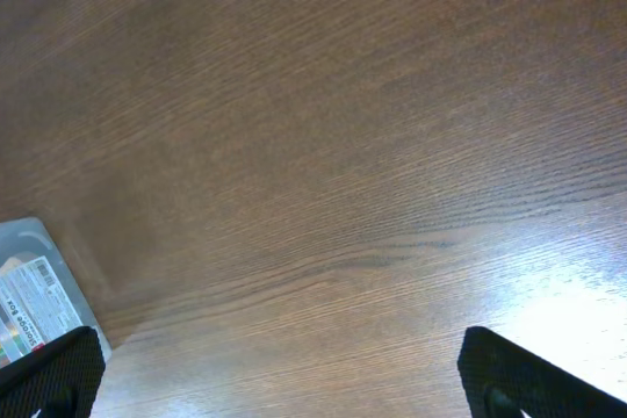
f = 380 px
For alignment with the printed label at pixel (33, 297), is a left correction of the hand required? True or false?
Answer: true
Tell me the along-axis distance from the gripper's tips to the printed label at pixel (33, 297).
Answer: 0.186 meters
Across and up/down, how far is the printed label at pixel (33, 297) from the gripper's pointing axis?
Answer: 0.210 meters left, then 0.133 meters down
